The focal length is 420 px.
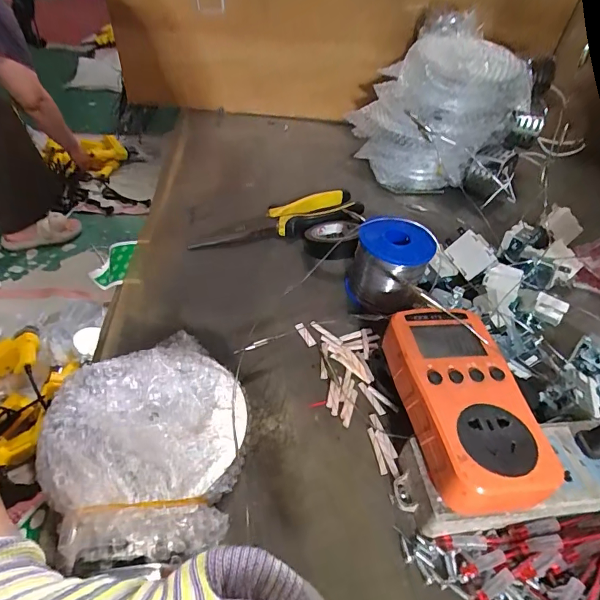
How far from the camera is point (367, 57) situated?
0.754 metres

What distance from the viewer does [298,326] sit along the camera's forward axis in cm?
35.6

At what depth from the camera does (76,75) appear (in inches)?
81.99

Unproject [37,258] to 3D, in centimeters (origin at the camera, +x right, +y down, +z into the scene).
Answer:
(-87.7, -14.0, 139.0)

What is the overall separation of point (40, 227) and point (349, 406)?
4.750 feet

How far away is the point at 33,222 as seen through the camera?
1.395 meters

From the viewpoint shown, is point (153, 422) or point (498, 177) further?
point (498, 177)

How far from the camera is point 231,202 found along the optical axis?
446 mm

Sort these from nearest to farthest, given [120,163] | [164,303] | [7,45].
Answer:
1. [164,303]
2. [7,45]
3. [120,163]

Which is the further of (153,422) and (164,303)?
(164,303)

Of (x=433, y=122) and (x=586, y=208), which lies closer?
(x=433, y=122)

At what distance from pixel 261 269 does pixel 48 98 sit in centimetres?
126.6

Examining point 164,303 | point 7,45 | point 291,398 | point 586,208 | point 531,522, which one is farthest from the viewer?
point 7,45

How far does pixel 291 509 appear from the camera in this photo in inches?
10.06

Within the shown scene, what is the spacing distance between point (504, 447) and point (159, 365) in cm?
20.3

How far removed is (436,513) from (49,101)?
1528 mm

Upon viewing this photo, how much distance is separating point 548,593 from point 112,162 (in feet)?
6.041

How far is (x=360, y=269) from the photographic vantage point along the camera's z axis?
377 millimetres

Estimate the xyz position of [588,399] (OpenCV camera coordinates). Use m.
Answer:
(0.204, 0.070, 0.296)

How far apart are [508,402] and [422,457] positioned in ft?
0.196

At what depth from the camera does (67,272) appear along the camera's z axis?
53.67 inches

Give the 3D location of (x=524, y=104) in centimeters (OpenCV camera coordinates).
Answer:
(25.7, -22.4, 47.9)

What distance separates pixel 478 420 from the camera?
23.5 cm
